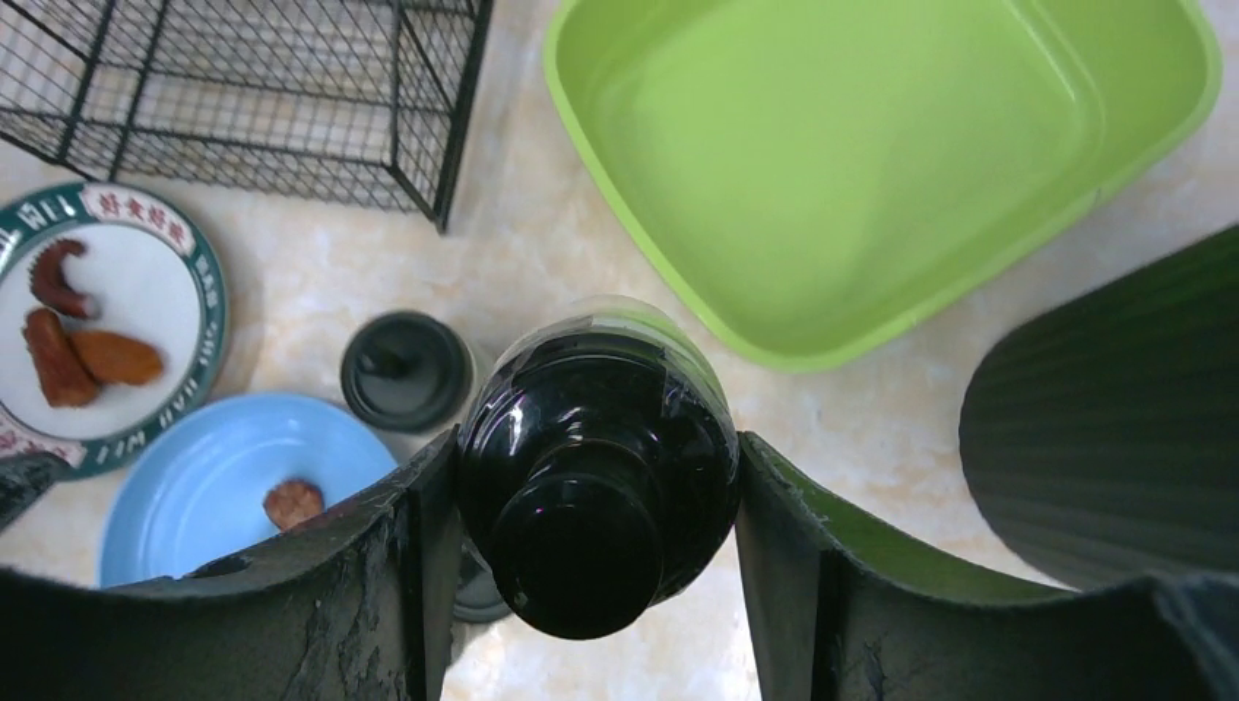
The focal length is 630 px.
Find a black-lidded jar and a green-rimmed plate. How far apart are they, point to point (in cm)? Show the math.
Black-lidded jar: at (599, 473), depth ≈ 10.2 cm
Green-rimmed plate: at (148, 273), depth ≈ 42.8 cm
Gap across the image ≈ 32.9 cm
Depth gap = 42.8 − 10.2 = 32.6 cm
Total distance = √(gap across the image² + depth gap²) = √(32.9² + 32.6²) = 46.3 cm
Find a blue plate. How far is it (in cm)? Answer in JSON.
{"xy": [265, 438], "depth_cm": 40.6}
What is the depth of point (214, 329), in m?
0.410
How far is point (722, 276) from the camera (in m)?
0.428
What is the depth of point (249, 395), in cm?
39.3
